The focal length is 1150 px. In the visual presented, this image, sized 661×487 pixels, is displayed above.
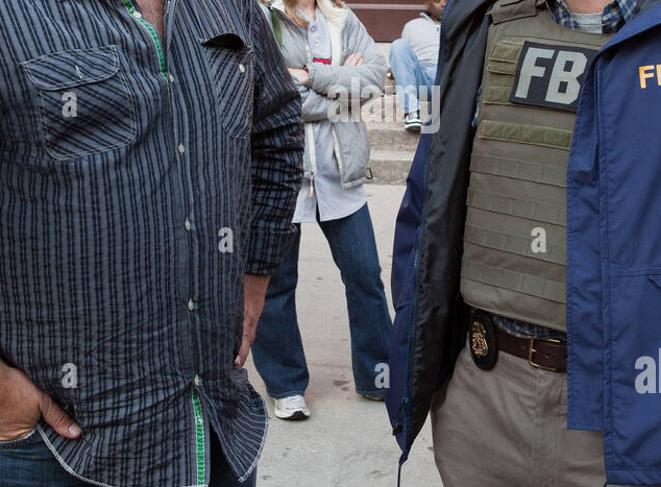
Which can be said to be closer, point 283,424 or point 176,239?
point 176,239

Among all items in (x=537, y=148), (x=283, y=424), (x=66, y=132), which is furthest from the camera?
(x=283, y=424)

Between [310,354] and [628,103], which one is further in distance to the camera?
[310,354]

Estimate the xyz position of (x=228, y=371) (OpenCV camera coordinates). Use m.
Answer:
(-0.21, 0.26, 2.43)

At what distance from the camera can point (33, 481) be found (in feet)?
7.31

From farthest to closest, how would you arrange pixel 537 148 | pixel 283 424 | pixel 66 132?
pixel 283 424 → pixel 537 148 → pixel 66 132

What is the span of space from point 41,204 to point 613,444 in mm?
1221

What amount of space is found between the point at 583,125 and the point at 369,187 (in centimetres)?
698

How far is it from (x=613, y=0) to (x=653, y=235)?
554 mm

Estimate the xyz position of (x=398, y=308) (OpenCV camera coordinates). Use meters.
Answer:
(0.17, 0.16, 2.80)

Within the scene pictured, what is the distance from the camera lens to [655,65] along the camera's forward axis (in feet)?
7.66

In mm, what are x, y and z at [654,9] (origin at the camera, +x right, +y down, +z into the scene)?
(670, -482, 2328)

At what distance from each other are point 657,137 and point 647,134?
0.02 meters

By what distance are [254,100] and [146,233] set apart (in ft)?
1.78

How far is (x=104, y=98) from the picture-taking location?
2118 millimetres

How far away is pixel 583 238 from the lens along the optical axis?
7.84ft

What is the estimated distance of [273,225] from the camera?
8.80 feet

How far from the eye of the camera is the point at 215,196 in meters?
2.30

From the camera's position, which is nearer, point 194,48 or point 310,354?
point 194,48

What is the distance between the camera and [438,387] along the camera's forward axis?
2.78m

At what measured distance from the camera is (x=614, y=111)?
2.36 m

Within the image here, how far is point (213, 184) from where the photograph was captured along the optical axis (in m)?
2.30

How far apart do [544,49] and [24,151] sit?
3.79ft
